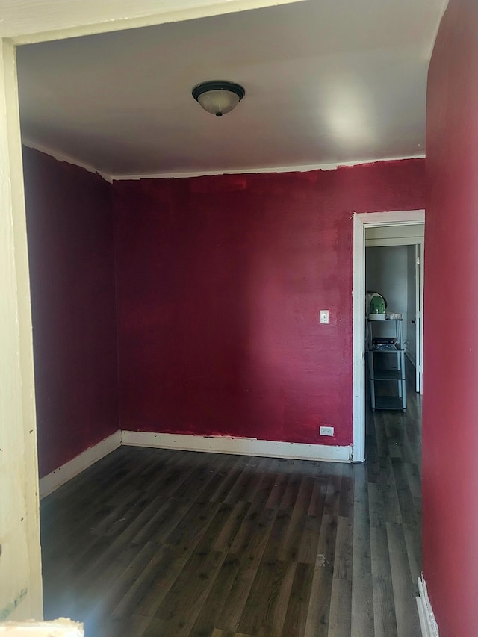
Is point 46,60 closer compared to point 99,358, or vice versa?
point 46,60

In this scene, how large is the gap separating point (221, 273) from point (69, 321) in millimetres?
1247

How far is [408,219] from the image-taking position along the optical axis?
10.9 feet

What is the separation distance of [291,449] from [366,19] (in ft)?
9.93

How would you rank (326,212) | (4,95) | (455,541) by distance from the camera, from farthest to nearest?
(326,212)
(455,541)
(4,95)

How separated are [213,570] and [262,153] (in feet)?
8.52

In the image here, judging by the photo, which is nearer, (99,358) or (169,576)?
(169,576)

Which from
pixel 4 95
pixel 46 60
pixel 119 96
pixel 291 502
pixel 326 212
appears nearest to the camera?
pixel 4 95

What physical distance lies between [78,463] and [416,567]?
2.43 metres

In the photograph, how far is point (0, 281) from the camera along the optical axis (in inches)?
33.0

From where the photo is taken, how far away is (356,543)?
8.13 ft

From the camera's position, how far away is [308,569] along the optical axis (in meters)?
2.25

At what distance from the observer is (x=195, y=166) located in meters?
3.52

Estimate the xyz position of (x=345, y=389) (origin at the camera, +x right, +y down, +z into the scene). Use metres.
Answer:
(0.84, 0.56, 3.56)

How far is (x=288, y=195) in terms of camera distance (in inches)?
140

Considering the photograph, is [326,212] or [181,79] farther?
[326,212]

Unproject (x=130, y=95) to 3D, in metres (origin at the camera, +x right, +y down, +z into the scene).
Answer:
(-0.52, -1.06, 2.14)

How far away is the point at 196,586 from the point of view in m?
2.13

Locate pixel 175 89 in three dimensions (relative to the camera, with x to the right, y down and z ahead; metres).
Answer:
(-0.29, -1.05, 2.07)

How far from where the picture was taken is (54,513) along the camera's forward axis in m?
2.84

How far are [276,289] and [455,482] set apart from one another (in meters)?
2.49

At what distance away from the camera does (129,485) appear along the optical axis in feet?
10.6

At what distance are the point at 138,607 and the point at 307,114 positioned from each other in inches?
100
